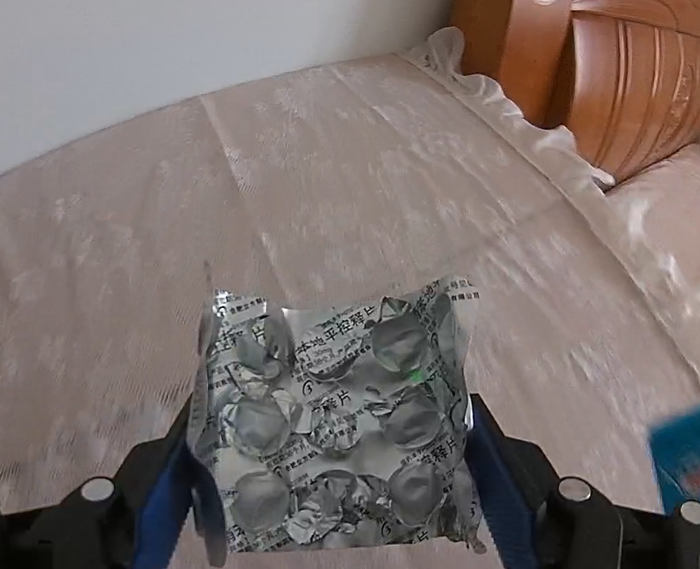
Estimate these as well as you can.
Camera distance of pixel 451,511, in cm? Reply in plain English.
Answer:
Pixel 451,511 lies at roughly 9.7 centimetres from the camera.
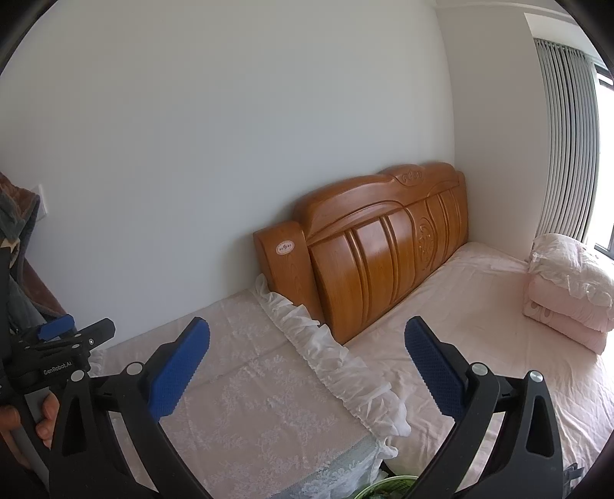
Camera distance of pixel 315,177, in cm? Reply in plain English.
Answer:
Pixel 315,177 lies at roughly 79.1 centimetres from the camera.
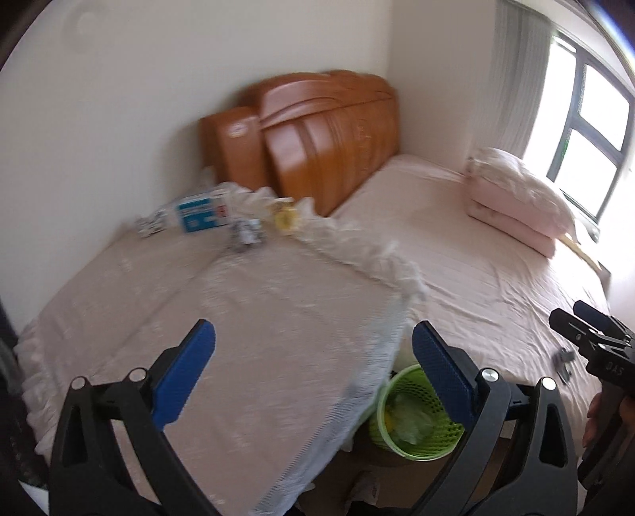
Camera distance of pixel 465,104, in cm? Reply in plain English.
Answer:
Pixel 465,104 lies at roughly 118.6 centimetres from the camera.
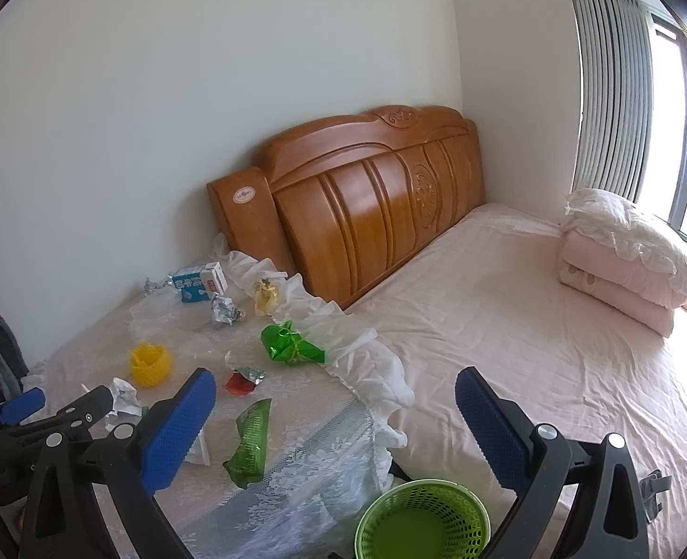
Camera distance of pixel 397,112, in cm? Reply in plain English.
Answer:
Pixel 397,112 lies at roughly 95.3 centimetres from the camera.
